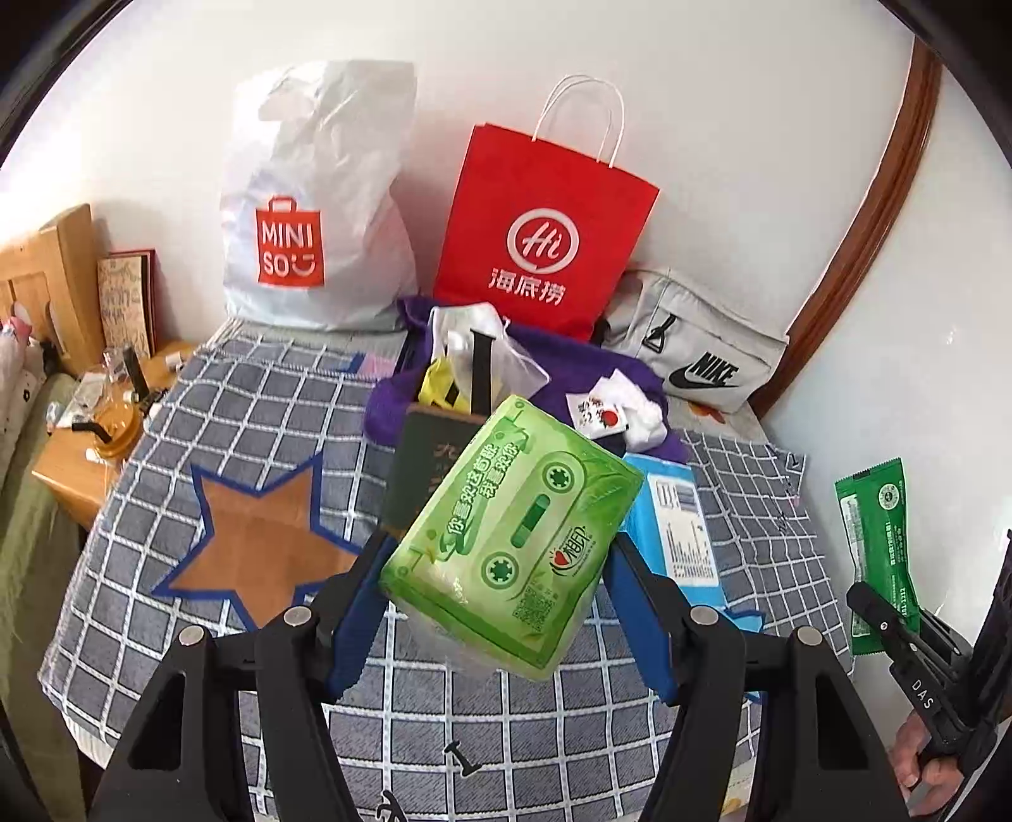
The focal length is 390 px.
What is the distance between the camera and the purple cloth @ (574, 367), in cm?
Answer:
52.0 centimeters
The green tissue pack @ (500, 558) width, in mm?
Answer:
54 millimeters
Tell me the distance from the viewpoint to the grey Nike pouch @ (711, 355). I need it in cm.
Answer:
51.8 centimeters
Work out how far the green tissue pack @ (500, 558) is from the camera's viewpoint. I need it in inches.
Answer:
4.0 inches
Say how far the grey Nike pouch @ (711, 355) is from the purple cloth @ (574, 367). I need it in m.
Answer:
0.221 meters
